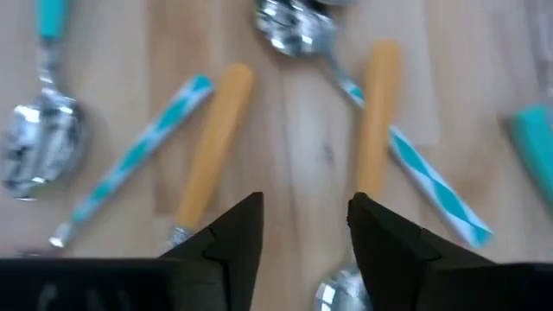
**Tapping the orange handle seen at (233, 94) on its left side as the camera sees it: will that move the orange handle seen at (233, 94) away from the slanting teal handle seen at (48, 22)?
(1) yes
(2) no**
1

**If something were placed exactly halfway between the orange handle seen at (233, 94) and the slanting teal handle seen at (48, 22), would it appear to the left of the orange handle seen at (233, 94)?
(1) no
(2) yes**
2

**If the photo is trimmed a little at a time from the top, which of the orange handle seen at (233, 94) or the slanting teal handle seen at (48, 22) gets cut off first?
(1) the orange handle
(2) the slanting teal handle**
2

